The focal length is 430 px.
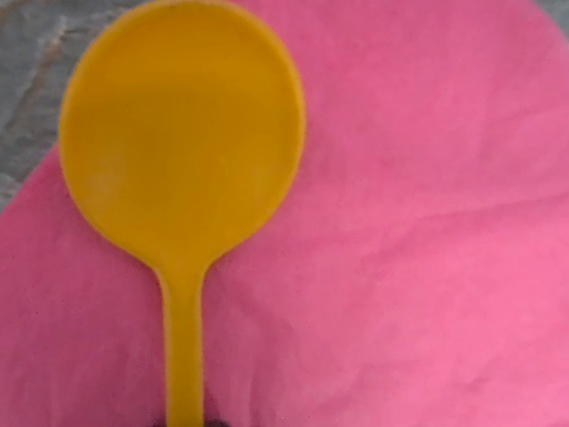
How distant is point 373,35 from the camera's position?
0.285 feet

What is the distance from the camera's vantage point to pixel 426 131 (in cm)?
9.5

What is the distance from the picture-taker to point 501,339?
4.40 inches

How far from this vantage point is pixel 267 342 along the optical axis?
0.314 ft

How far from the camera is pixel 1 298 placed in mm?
76

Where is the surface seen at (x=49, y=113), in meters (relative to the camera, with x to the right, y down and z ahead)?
(-0.044, -0.018, 0.075)

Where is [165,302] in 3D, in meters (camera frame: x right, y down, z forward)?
(-0.023, 0.016, 0.080)

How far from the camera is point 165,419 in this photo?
84 millimetres

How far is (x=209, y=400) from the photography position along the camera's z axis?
0.10 metres

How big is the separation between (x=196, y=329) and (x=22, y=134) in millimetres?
49

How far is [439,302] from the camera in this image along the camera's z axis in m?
0.10

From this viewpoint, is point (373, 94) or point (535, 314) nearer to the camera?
point (373, 94)

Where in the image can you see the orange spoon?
(180, 126)

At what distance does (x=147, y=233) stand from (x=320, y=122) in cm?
3.8

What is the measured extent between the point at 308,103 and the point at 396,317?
4.8cm

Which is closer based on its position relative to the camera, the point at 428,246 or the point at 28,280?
the point at 28,280
